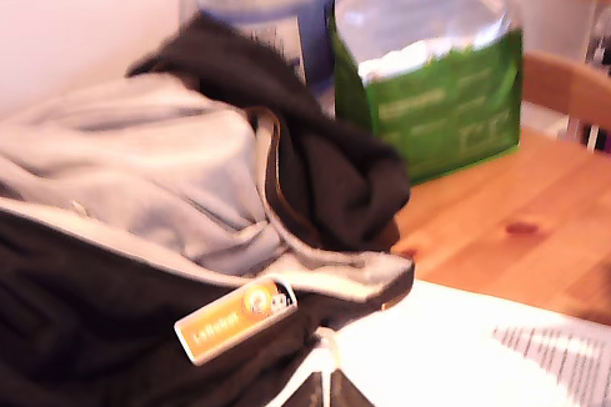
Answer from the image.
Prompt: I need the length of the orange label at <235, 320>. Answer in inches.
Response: Around 4.0 in long.

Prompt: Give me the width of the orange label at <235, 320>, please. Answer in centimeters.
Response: Roughly 3.9 cm.

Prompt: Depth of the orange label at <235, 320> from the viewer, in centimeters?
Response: Roughly 46.1 cm.

